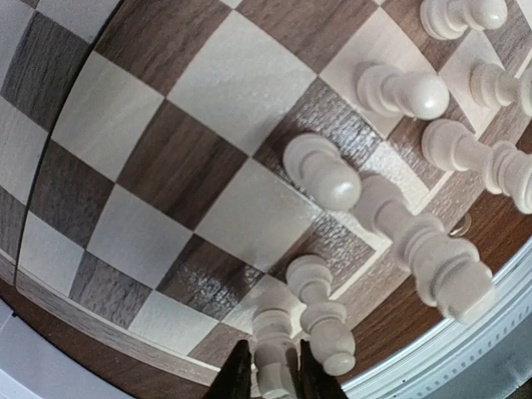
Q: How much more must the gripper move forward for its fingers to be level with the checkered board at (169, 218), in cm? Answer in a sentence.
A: Counting only the direction the gripper points, the checkered board at (169, 218) is ahead of the jaw tips by 1.2 centimeters.
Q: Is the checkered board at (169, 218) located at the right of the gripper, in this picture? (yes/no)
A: no
